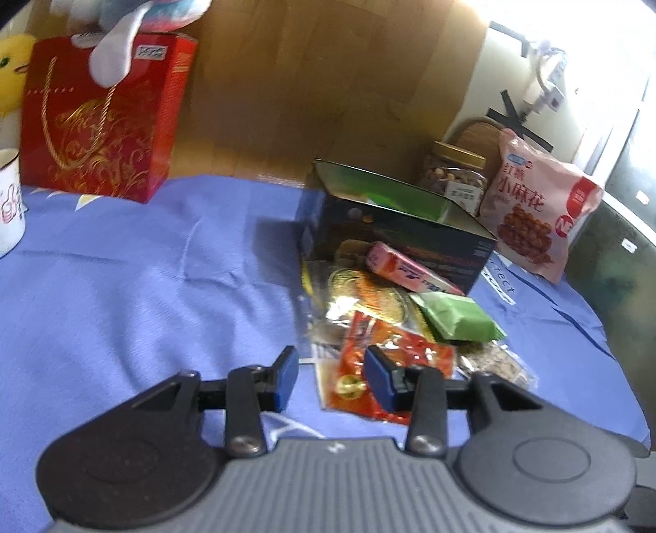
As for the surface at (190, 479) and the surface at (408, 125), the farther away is the surface at (408, 125).
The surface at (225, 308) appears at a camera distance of 0.216 metres.
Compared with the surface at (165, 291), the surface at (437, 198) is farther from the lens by 0.189 metres.
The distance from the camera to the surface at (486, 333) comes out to 0.259 metres.
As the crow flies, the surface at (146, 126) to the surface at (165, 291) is 0.189 metres.
